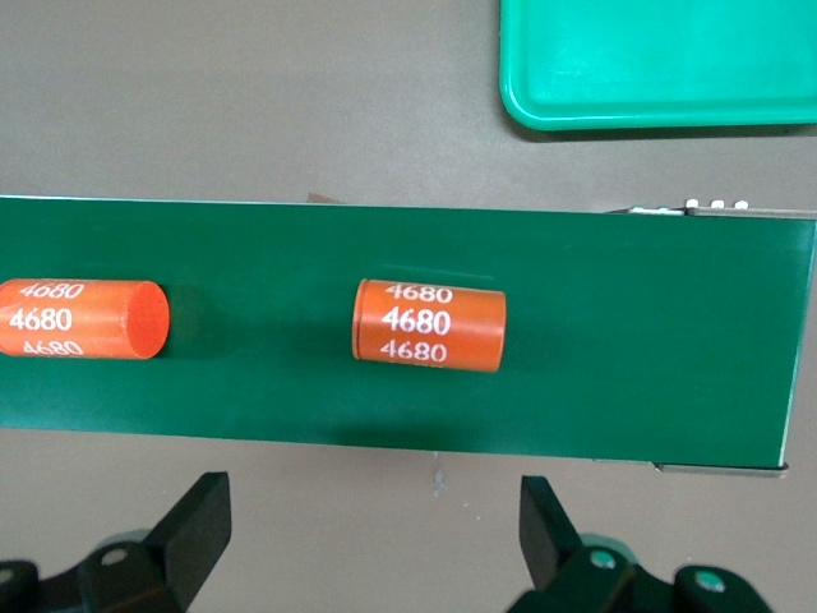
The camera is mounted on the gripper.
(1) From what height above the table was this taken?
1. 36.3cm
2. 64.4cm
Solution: 1
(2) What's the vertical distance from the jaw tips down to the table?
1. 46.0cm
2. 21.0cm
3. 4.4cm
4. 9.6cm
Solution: 2
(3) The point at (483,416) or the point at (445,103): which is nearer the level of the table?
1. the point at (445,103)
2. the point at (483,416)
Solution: 1
